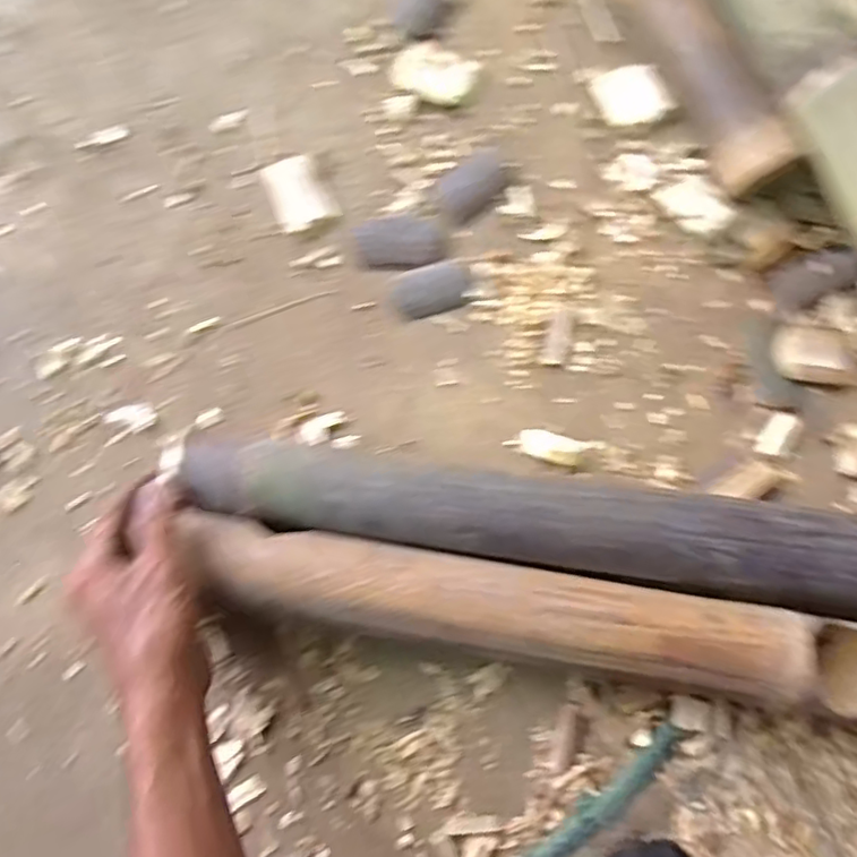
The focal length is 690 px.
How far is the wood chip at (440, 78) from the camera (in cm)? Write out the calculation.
Edge pixels: (395, 56), (472, 93)
True size: about 7.3 cm
Apparent size = sqrt((472 - 395)^2 + (93 - 56)^2) = 85 px
Distance from the camera = focal length * true size / apparent size = 690 * 7.3 / 85 = 59.3 cm
